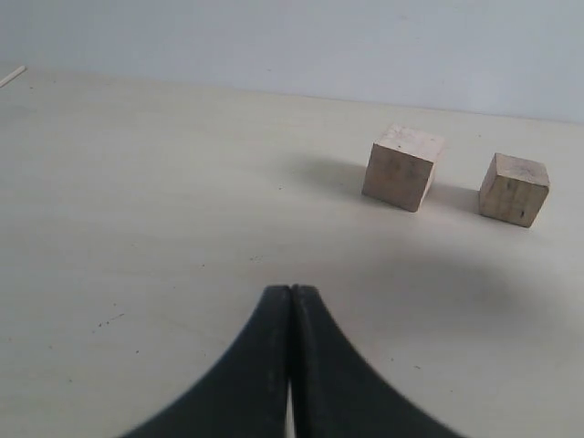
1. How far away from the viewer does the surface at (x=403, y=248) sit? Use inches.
About 15.6 inches.
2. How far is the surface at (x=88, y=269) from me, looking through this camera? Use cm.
About 35.3 centimeters.
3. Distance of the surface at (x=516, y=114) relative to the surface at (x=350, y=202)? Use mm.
About 367 millimeters.
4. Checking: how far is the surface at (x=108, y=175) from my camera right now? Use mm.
About 461 millimeters.
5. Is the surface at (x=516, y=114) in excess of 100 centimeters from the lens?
No.
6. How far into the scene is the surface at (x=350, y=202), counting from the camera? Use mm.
About 451 millimeters.
